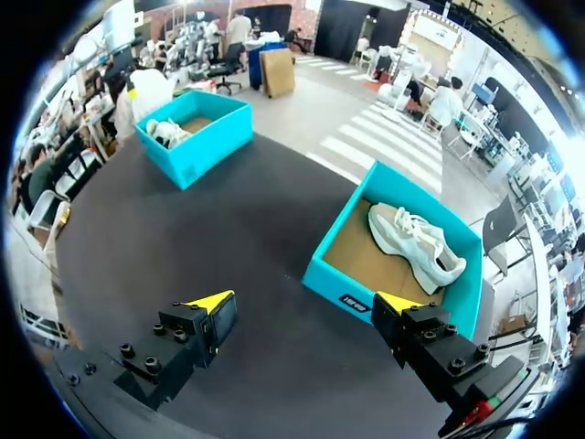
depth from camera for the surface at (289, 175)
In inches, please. About 21.3 inches.
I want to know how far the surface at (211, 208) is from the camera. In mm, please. About 452 millimeters.
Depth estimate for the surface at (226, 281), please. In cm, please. About 37.0 centimeters.
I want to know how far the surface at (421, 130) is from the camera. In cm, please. About 270.1 centimeters.
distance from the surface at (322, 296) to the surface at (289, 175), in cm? About 34.4 centimeters.
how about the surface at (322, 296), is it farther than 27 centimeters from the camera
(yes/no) Yes.
